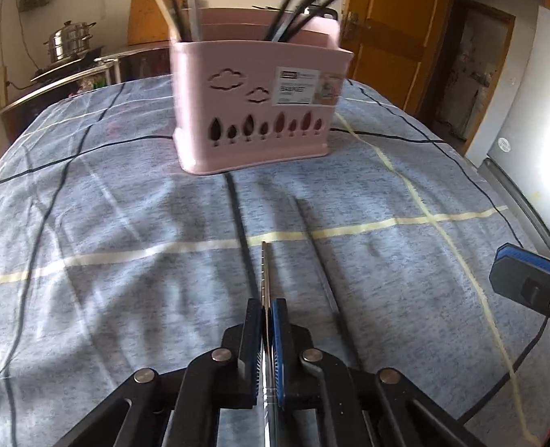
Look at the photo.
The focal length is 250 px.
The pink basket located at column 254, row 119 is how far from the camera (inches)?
7.4 inches
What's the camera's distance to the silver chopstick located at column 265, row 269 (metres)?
0.142 metres
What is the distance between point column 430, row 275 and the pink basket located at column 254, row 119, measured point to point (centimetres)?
18.0 centimetres
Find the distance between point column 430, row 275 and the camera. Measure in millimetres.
154 millimetres
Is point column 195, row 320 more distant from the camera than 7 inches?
no
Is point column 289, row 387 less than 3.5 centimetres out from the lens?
no
